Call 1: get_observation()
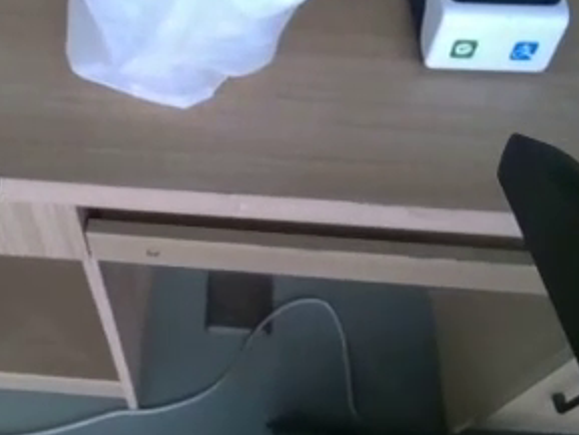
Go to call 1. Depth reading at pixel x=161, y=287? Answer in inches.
44.6 inches

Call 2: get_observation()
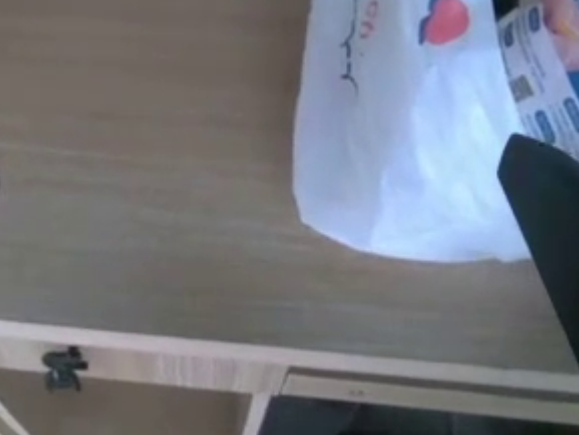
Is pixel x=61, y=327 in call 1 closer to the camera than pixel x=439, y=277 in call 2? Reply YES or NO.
NO

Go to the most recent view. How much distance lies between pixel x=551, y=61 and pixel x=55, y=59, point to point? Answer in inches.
13.1 inches

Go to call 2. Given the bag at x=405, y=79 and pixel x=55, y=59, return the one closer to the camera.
the bag at x=405, y=79

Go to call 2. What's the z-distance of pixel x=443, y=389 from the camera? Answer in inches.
19.6 inches

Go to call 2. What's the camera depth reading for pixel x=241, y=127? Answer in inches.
18.5 inches

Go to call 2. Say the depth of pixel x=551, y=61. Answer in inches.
15.0 inches

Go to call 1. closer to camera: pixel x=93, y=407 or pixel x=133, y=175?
pixel x=133, y=175

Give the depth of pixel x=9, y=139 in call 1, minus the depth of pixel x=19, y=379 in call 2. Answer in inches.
-11.1 inches

